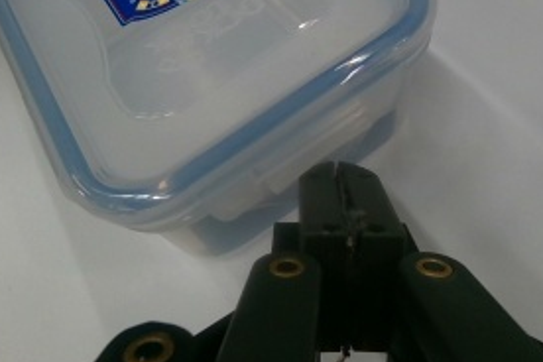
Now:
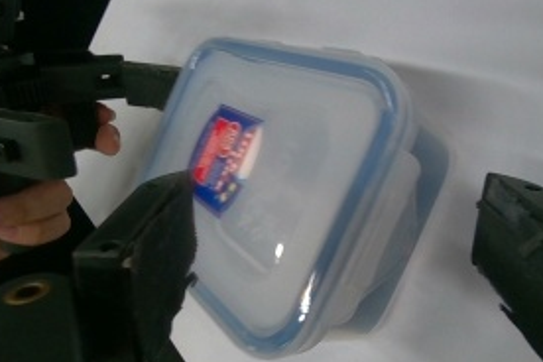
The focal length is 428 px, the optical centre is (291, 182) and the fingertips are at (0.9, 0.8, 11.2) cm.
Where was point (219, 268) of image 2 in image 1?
[87, 81]
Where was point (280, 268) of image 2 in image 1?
[178, 117]
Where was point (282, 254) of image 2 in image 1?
[191, 102]
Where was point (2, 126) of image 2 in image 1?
out of view
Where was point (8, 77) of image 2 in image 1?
out of view
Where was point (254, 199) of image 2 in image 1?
[186, 26]
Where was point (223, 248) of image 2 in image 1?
[107, 61]
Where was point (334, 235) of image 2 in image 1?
[274, 112]
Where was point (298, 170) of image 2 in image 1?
[264, 22]
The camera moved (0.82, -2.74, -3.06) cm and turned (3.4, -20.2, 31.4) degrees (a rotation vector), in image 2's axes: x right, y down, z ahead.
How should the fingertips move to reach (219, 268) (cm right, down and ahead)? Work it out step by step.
In image 1: (87, 81)
Lens distortion: small
With the camera's turn undone = (87, 81) rotated by (-3.4, 20.2, -31.4) degrees = (233, 185)
Shift in y = 185 - 268 = -83 px
Pixels from centre = 185 - 182 = 3 px
Depth = (focal length * move down - pixels from centre * move ahead) / shift = (428 * (-2.74) - 3 * (-3.06)) / (-83) = (-1172.72 - (-9.18)) / (-83) = -1163.54 / (-83) = 14.0 cm
Right of the camera = (x - centre x) * depth / focal length = (219 - 291) * 14.0 / 428 = -2.4 cm
Down from the camera = (y - centre y) * depth / focal length = (268 - 182) * 14.0 / 428 = 2.8 cm
From the fingertips = (right, down, depth) - fingertips = (-2.4, 2.8, 14.0) - (0.9, 0.8, 11.2) = (-3.3, 2.0, 2.8) cm
Between the fingers? no
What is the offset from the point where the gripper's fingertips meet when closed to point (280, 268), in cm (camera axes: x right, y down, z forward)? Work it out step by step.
In image 1: (178, 117)
Lens distortion: small
With the camera's turn undone = (178, 117) rotated by (-3.4, 20.2, -31.4) degrees = (315, 170)
Shift in y = 170 - 268 = -98 px
Pixels from centre = 170 - 182 = -12 px
Depth = (focal length * move down - pixels from centre * move ahead) / shift = (428 * (-2.74) - (-12) * (-3.06)) / (-98) = (-1172.72 - 36.72) / (-98) = -1209.44 / (-98) = 12.3 cm
Right of the camera = (x - centre x) * depth / focal length = (280 - 291) * 12.3 / 428 = -0.3 cm
Down from the camera = (y - centre y) * depth / focal length = (268 - 182) * 12.3 / 428 = 2.5 cm
From the fingertips = (right, down, depth) - fingertips = (-0.3, 2.5, 12.3) - (0.9, 0.8, 11.2) = (-1.2, 1.7, 1.1) cm
Between the fingers? no
